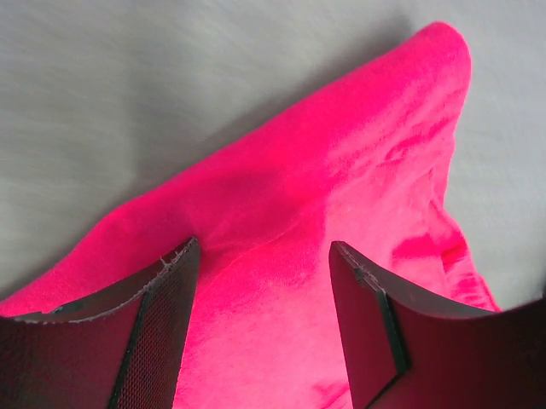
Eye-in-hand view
Can you confirm the jaws are lined up with the pink cloth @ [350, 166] to within 3 centimetres?
=> No
How far forward must the end effector still travel before its fingertips come level with the pink cloth? Spell it out.
=> Three centimetres
